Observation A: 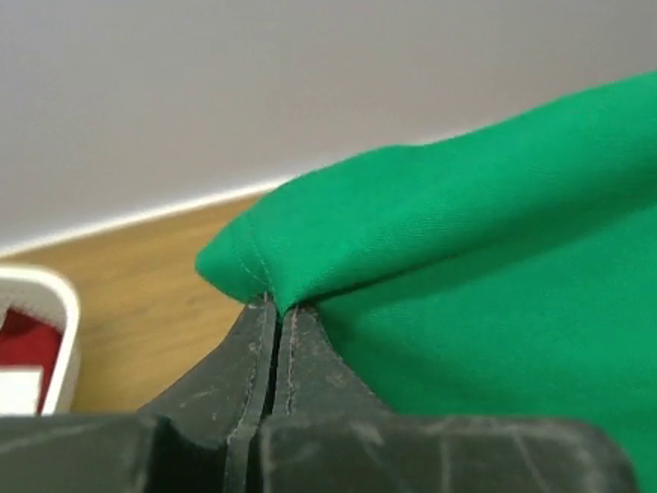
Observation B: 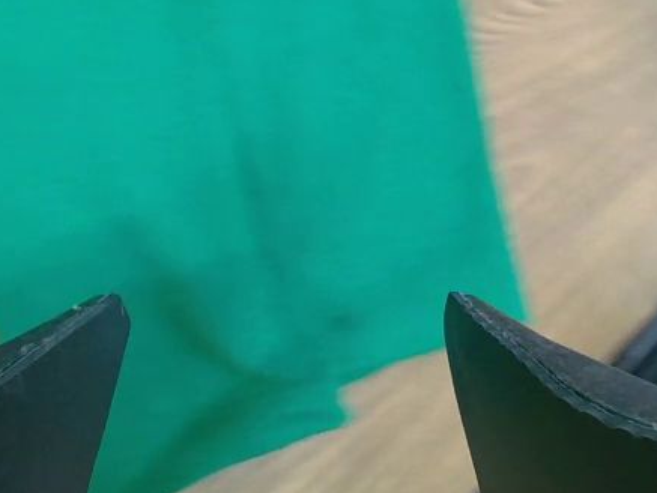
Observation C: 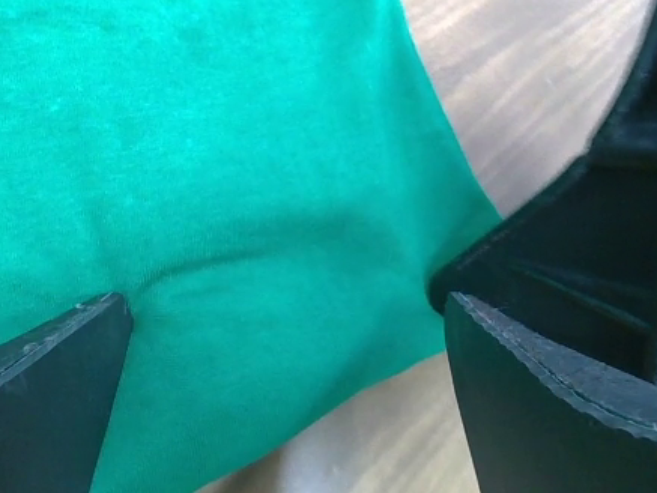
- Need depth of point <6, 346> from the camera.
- Point <6, 346> appears at a camera distance of 10.4 centimeters.
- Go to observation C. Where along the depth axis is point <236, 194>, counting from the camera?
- The z-distance from the camera to point <236, 194> is 17.4 centimeters.
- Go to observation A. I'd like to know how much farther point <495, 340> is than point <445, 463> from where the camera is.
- Taking point <445, 463> as the reference, point <495, 340> is farther away by 14.5 centimeters.
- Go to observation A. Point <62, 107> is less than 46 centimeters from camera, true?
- Nope.
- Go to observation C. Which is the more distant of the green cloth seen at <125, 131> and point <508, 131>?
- Of the two, the green cloth seen at <125, 131> and point <508, 131>, the farther is point <508, 131>.
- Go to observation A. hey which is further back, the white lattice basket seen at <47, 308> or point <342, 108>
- Ranking the white lattice basket seen at <47, 308> and point <342, 108> by depth, the farther comes out as point <342, 108>.
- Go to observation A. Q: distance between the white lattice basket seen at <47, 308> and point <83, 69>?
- The estimated distance from point <83, 69> to the white lattice basket seen at <47, 308> is 24.2 centimeters.
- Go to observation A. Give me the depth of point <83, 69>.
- Point <83, 69> has a depth from the camera of 58.3 centimeters.
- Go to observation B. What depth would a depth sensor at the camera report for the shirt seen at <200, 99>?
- The range from the camera to the shirt seen at <200, 99> is 19.6 centimeters.
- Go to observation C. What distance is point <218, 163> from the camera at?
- The camera's distance to point <218, 163> comes out to 17.4 centimeters.
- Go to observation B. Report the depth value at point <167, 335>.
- Point <167, 335> lies at roughly 18.5 centimeters from the camera.
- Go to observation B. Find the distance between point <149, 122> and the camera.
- The camera's distance to point <149, 122> comes out to 18.6 centimeters.
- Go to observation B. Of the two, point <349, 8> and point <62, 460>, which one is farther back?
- Of point <349, 8> and point <62, 460>, the more distant from the viewpoint is point <349, 8>.
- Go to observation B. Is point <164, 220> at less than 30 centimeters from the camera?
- Yep.
